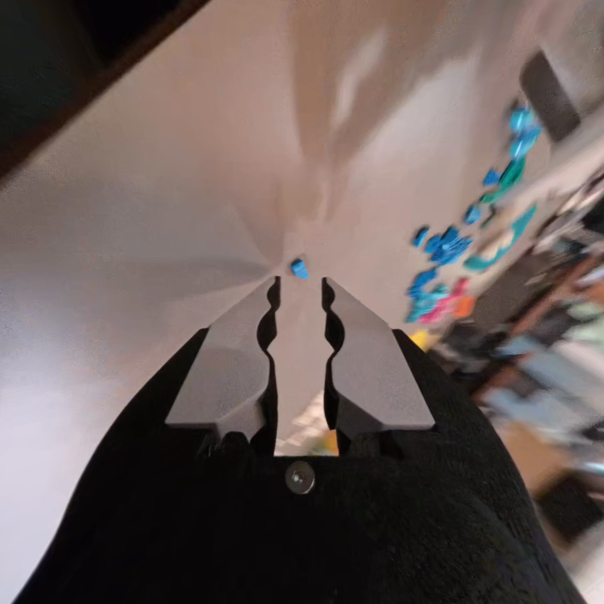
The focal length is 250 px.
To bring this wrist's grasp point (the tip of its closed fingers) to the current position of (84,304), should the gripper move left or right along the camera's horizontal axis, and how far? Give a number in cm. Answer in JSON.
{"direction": "left", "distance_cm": 9.0}

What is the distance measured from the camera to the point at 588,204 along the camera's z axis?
2.136 ft

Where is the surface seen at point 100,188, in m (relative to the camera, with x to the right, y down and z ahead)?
(-0.068, -0.038, 0.086)

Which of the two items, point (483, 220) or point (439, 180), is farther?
point (483, 220)

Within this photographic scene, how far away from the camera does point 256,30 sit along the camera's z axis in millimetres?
83

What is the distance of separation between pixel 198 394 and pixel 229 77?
4.10 inches

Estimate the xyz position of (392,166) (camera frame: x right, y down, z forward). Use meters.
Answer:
(0.057, -0.086, 0.160)

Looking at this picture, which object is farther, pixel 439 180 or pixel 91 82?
pixel 439 180

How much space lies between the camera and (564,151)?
0.102 meters

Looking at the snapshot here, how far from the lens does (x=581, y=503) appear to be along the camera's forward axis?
108.6 centimetres

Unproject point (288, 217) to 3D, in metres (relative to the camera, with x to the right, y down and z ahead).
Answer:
(-0.007, -0.046, 0.139)

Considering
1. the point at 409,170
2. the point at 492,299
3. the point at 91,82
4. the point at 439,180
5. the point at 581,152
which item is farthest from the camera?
the point at 492,299

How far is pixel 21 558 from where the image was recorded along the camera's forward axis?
182 mm

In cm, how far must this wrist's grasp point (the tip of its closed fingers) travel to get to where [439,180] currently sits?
14.5

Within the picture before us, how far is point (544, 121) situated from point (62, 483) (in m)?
0.342

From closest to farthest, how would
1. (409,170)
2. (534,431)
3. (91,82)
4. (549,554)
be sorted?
(549,554) < (91,82) < (409,170) < (534,431)

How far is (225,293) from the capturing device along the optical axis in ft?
0.477

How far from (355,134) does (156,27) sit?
91 mm

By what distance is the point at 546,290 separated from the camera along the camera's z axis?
166.7 centimetres

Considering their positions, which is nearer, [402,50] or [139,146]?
[139,146]

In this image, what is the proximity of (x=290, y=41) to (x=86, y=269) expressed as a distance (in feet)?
0.372

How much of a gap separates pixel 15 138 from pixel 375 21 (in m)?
0.132

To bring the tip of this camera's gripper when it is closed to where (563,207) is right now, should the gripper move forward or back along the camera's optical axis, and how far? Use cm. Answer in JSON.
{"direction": "forward", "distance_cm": 34.2}

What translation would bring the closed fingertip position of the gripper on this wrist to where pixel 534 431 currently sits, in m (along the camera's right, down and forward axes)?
(1.181, 0.669, 1.132)

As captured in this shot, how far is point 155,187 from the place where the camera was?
0.311 ft

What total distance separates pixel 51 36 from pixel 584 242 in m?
0.902

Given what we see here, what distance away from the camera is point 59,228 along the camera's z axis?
8.6cm
